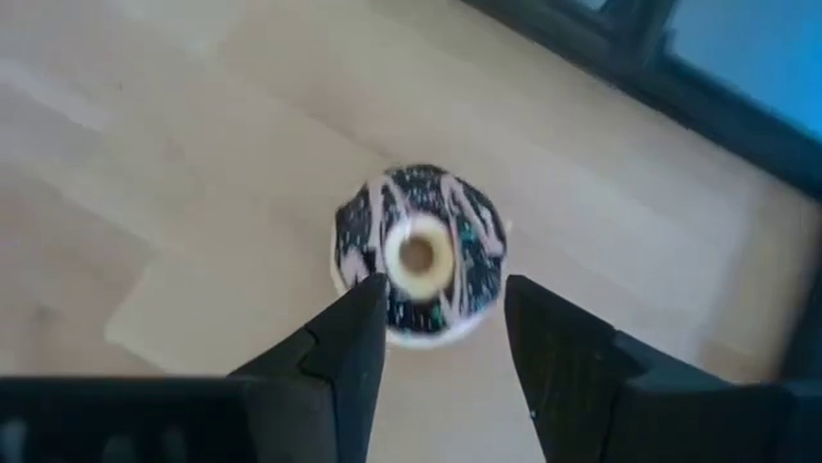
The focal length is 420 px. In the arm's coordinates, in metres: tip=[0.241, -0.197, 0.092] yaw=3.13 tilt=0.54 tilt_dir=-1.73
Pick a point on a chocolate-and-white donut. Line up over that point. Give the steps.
Chocolate-and-white donut: at (418, 210)
Where the gripper would land: (420, 301)
Gap right in the image ≈ 0.000 m
Gap up in the image ≈ 0.040 m
Image right, in the arm's axes = (cos(yaw), sin(yaw)) = (cos(3.13), sin(3.13)) = (-1.000, 0.012)
Image up, in the arm's axes = (-sin(yaw), cos(yaw)) = (-0.012, -1.000)
Move = gap right × image right + gap up × image up = 0.000 × (-1.000, 0.012) + 0.040 × (-0.012, -1.000) = (0.000, -0.040) m
Target = tip + move = (0.241, -0.197) + (0.000, -0.040) = (0.241, -0.237) m
Distance to move = √(0.000² + (-0.040)²) = 0.040 m
Lined up before the move (within 0.02 m)? 0.040 ≥ 0.02, so no
